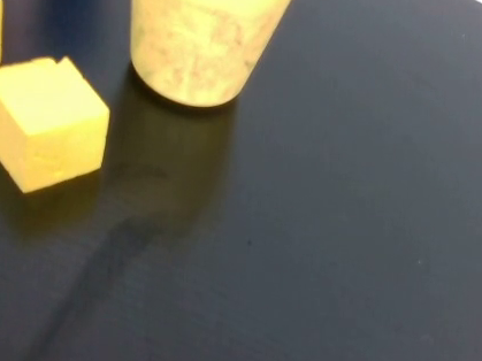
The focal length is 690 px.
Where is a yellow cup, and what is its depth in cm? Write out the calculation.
Position in the image: (213, 22)
Edge pixels: (131, 24), (277, 24)
Size in the image = 277 - 131 = 146 px
Physical size: about 7.2 cm
Depth = focal length * physical size / size in the image = 690 * 7.2 / 146 = 34.0 cm
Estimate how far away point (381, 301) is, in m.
0.326
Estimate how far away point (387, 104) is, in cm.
43.2
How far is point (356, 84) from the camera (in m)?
0.432
